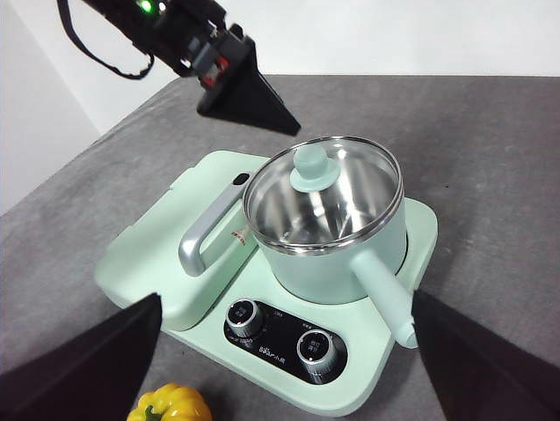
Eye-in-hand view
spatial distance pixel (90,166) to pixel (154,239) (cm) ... 46.4
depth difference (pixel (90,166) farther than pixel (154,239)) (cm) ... 37.0
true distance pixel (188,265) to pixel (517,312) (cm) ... 33.3
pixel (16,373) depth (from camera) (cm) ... 7.9
